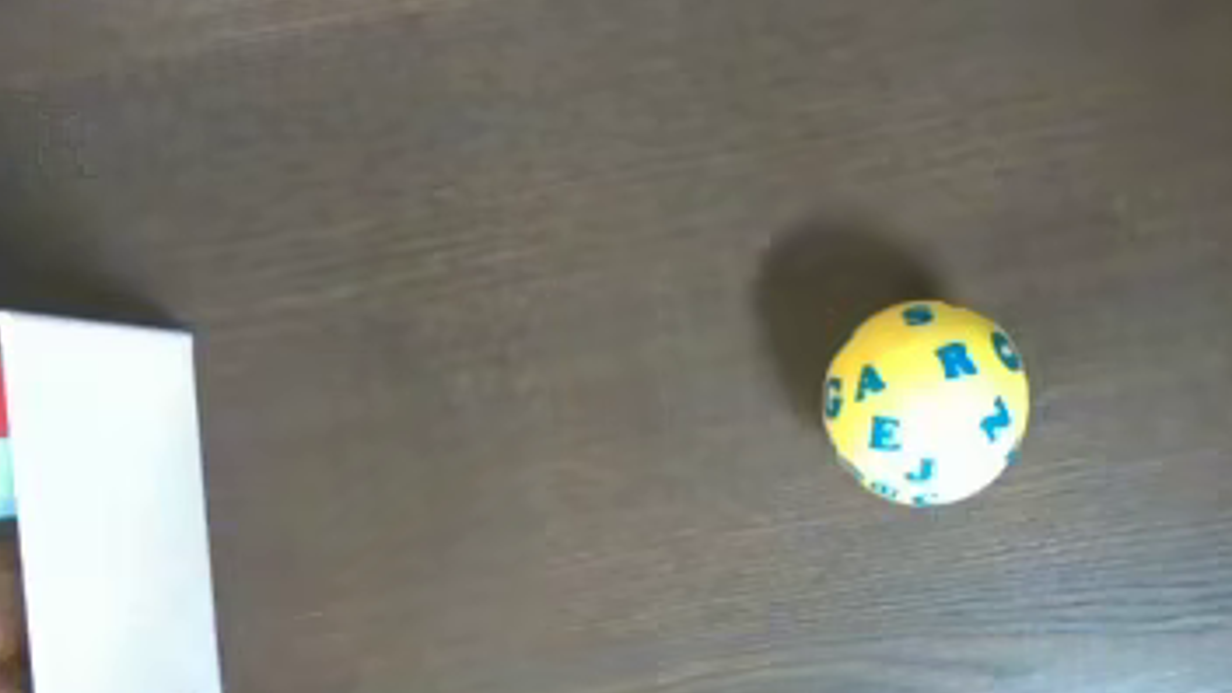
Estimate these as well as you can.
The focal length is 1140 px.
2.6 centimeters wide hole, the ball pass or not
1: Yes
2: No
2
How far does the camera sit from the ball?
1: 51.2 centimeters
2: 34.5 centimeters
2
